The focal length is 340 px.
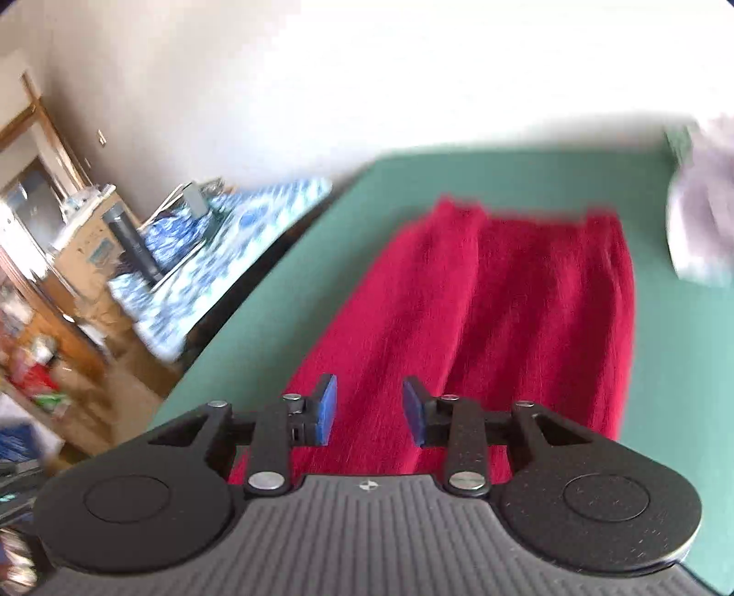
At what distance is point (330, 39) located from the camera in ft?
1.529

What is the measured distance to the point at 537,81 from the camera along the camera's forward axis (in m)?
0.370

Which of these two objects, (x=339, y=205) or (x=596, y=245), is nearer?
(x=596, y=245)

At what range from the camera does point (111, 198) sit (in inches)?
37.44

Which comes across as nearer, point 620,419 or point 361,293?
point 620,419

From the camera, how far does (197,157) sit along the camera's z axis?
897 mm

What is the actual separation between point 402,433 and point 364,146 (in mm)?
560

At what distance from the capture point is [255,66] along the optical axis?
1.880 feet

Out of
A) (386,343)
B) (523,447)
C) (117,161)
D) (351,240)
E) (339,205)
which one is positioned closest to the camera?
(523,447)

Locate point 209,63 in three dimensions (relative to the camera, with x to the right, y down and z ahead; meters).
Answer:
(-0.371, -0.566, 0.607)

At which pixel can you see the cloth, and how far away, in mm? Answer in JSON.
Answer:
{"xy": [505, 312], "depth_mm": 264}

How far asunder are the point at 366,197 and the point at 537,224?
281 millimetres

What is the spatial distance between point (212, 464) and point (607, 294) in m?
0.277

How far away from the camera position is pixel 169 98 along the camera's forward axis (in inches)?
29.36

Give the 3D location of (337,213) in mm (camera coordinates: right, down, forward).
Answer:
(-44, -138, 519)

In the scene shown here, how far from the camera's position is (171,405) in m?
0.347

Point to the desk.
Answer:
(679, 367)

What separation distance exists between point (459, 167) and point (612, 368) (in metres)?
0.400

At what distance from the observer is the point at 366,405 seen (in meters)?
0.249
